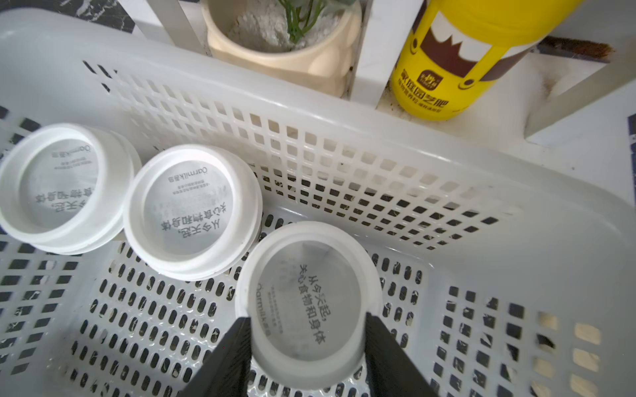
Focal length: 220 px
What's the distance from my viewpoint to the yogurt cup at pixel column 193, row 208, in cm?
Approximately 12.6 cm.

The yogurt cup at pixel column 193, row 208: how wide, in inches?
Approximately 2.7 in.

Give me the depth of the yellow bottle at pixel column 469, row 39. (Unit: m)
Approximately 0.123 m.

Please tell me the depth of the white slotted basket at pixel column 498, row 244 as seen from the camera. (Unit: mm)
Approximately 131 mm.

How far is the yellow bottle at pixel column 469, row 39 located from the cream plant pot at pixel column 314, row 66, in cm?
Approximately 8.6 cm.

